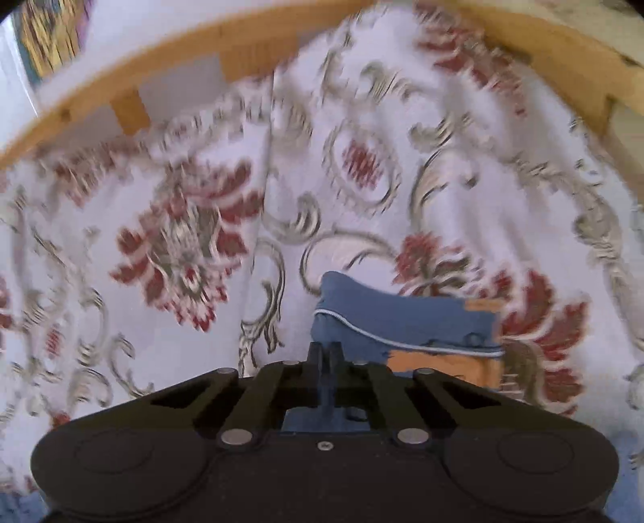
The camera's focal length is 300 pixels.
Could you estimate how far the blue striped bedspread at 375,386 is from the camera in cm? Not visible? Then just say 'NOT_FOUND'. NOT_FOUND
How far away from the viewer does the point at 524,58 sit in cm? 24.2
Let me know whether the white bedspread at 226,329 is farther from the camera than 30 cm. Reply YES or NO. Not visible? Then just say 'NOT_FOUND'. NO
